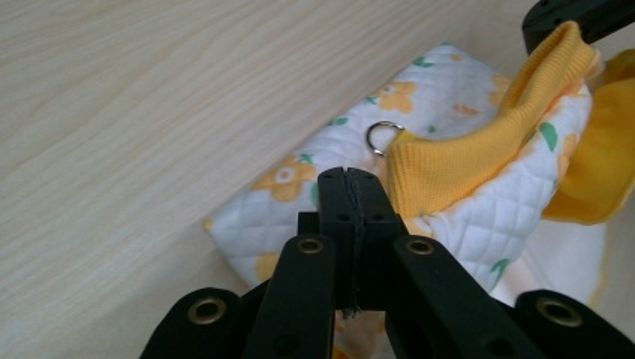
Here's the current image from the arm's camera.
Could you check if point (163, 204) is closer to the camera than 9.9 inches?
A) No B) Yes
B
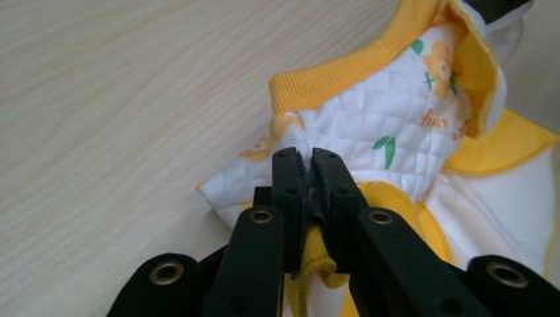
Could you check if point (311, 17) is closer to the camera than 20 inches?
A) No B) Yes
B
